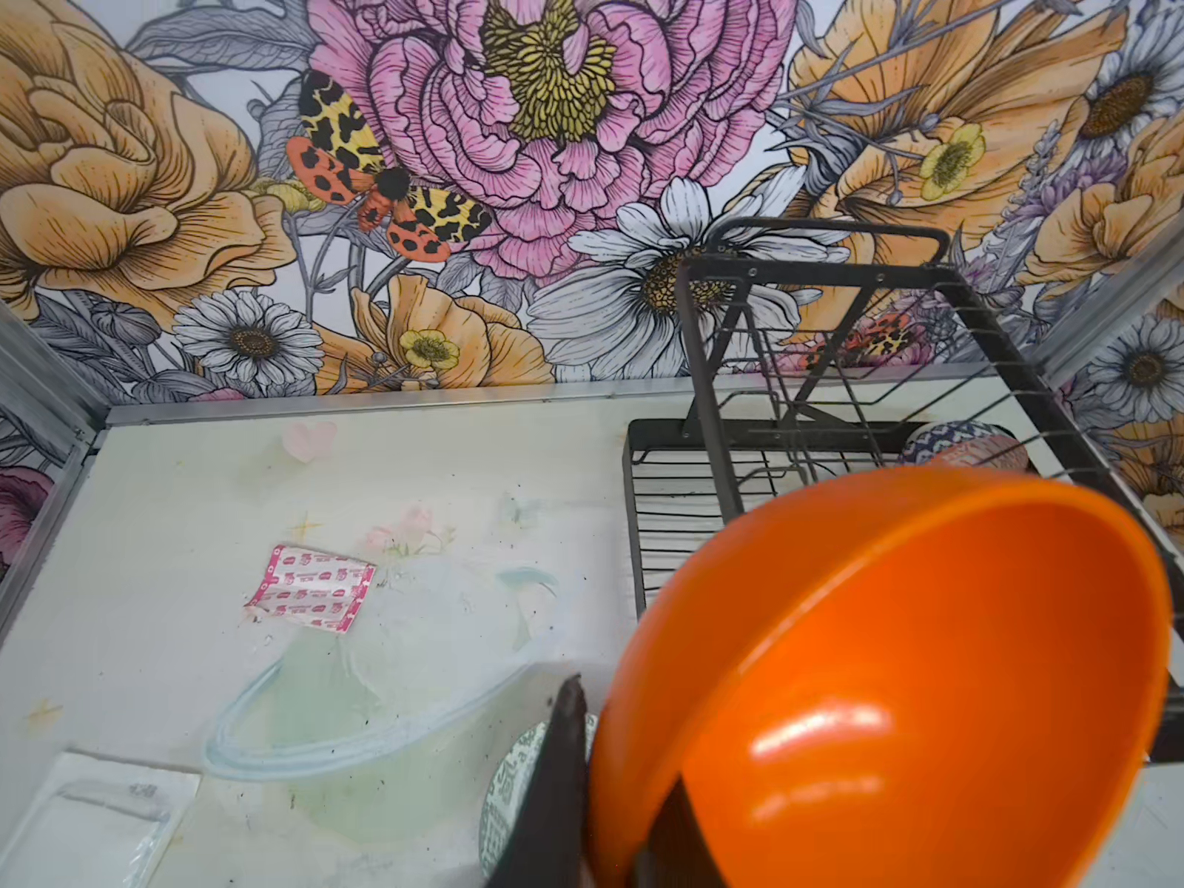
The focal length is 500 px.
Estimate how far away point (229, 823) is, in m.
0.338
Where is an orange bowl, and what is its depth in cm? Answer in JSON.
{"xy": [892, 679], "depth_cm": 12.5}
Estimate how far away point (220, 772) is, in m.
0.353
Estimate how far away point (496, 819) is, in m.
0.332
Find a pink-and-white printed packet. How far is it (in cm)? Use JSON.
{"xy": [314, 587], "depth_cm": 42.9}
